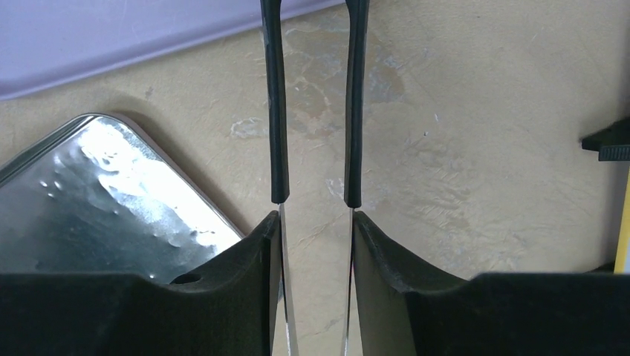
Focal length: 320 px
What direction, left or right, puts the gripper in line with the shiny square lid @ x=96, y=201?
left
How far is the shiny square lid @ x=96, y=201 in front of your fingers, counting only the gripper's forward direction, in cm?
approx. 4.0 centimeters
